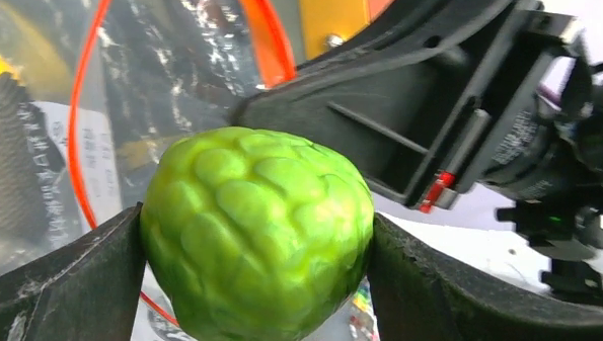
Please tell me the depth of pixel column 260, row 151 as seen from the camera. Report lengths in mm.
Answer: It's roughly 121 millimeters from the lens.
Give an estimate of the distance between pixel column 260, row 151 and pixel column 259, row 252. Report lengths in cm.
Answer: That's roughly 2.9 centimeters.
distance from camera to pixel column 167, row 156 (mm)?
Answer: Estimated at 127 millimeters.
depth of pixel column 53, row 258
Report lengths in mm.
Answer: That's 93 millimeters.
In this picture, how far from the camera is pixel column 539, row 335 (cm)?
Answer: I'd say 5.6 centimeters.
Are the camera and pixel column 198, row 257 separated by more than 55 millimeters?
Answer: yes
